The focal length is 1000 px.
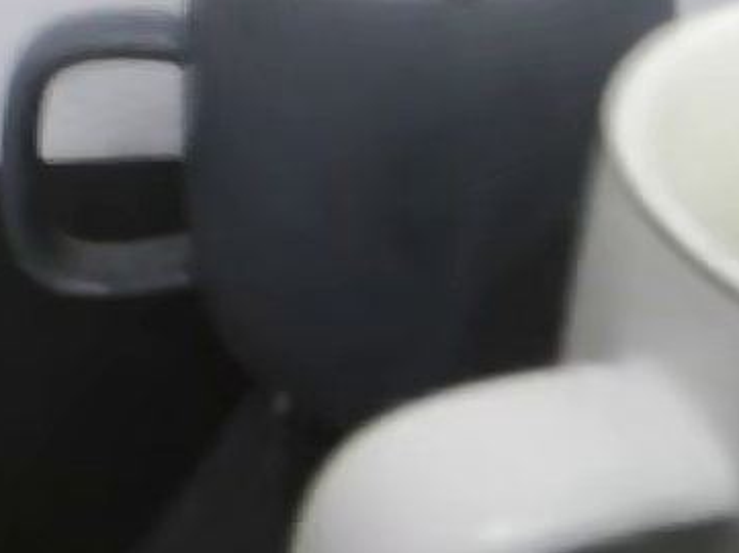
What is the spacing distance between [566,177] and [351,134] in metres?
0.032

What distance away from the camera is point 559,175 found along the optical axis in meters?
0.148

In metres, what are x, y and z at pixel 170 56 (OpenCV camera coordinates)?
(-0.033, -0.037, 0.165)

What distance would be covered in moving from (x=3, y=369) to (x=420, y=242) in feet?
0.306

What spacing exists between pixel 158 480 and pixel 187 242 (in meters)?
0.047

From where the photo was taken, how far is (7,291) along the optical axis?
21.5cm

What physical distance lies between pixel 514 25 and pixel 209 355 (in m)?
0.093

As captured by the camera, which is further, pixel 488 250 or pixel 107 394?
pixel 107 394

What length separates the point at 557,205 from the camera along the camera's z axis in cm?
15.0

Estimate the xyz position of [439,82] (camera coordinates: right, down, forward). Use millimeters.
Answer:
(10, -27, 138)

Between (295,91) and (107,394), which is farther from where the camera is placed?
(107,394)

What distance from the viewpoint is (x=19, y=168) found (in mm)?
177

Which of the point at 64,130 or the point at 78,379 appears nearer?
the point at 78,379

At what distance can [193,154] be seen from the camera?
0.549 ft

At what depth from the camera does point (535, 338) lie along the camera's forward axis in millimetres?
159

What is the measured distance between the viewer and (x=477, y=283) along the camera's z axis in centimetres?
15.2

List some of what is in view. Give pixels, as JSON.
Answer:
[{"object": "handle", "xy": [510, 527]}]

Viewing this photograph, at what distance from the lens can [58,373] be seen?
19.3 cm
